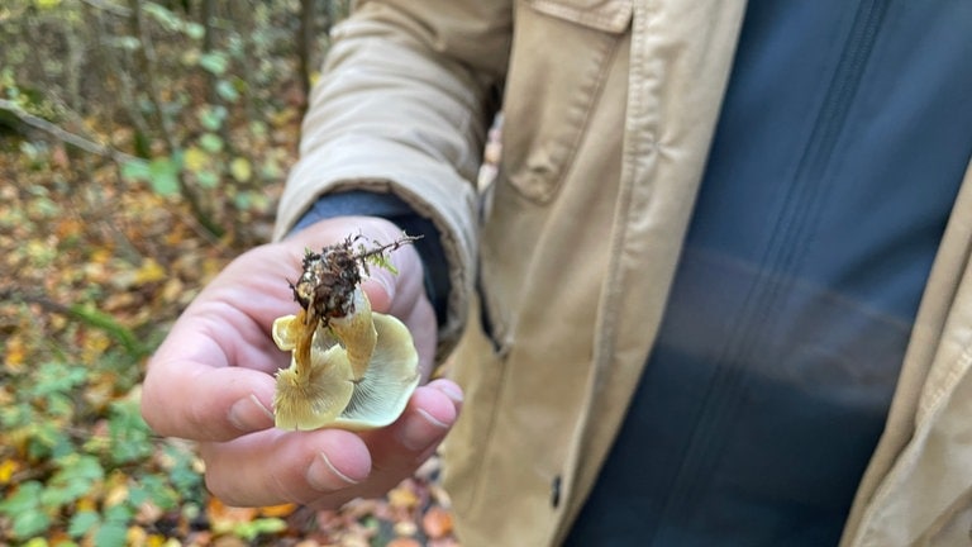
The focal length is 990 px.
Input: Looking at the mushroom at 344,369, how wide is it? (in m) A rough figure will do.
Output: 0.04m
